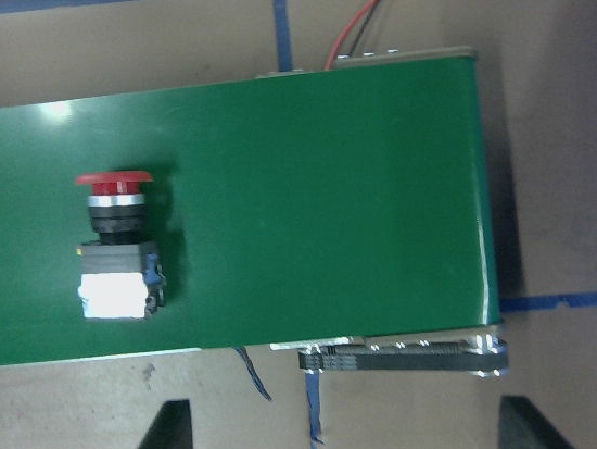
the surface at column 118, row 332 range from camera = 295mm.
the surface at column 396, row 400 behind the surface at column 33, row 199 (depth) = 59mm.
camera-to-surface at column 529, row 374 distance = 350mm.
Euclidean distance the surface at column 261, row 370 to the surface at column 529, row 374 = 190mm.
